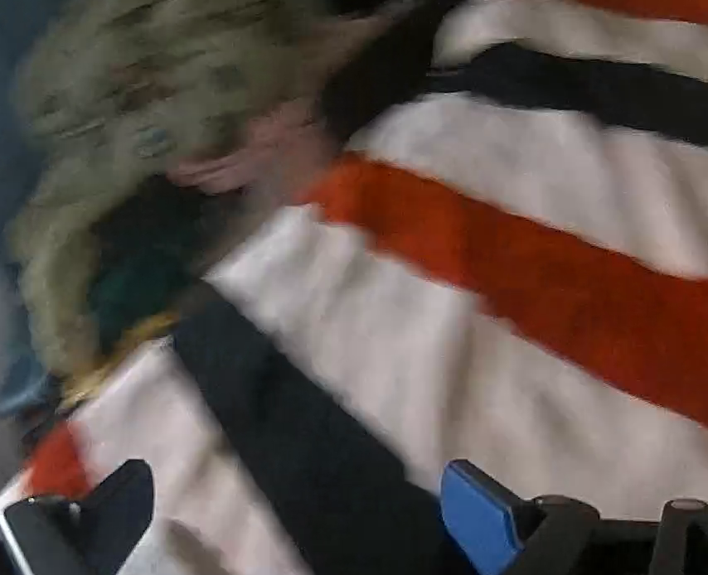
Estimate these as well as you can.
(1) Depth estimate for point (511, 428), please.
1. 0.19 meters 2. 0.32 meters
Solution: 2.
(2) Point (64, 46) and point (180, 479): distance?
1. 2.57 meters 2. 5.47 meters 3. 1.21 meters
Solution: 3.
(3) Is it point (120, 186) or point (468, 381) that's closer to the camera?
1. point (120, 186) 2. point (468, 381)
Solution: 2.
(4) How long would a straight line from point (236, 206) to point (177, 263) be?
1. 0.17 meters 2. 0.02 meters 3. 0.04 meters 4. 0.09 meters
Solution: 1.
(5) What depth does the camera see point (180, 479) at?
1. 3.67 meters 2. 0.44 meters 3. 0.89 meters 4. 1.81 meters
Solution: 2.
